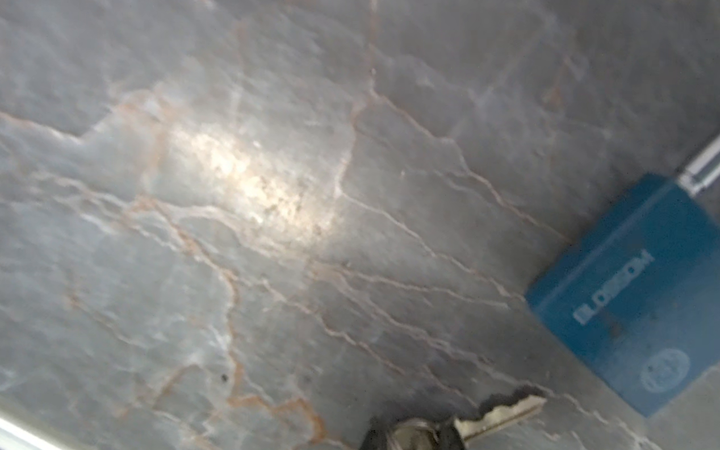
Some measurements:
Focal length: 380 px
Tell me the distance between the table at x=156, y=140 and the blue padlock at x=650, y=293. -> 0.101 metres.
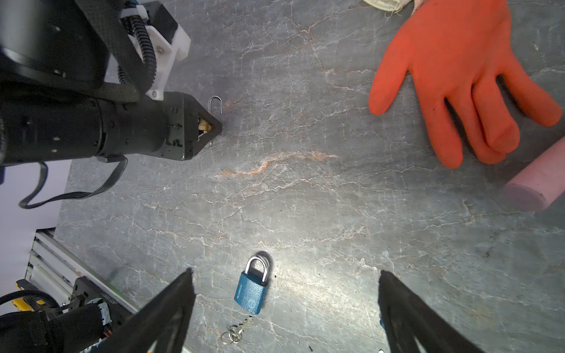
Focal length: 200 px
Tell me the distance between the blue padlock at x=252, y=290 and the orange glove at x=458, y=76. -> 0.308 metres.
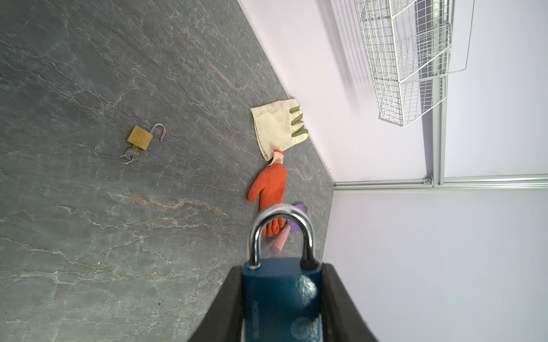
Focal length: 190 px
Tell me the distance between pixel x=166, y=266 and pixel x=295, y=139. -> 0.453 metres.
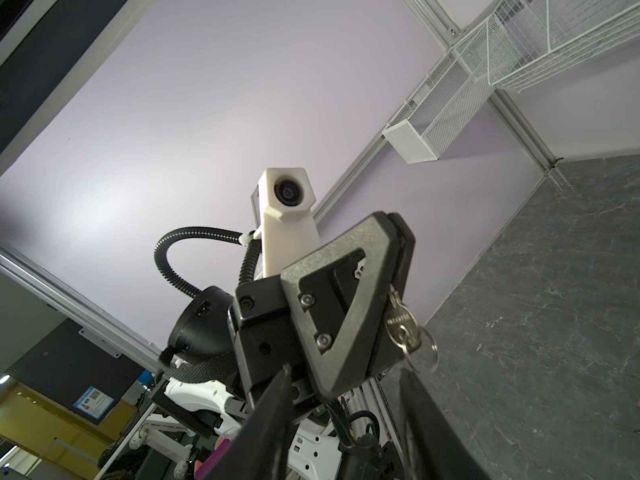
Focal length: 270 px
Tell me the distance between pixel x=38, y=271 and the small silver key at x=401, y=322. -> 0.851 metres.
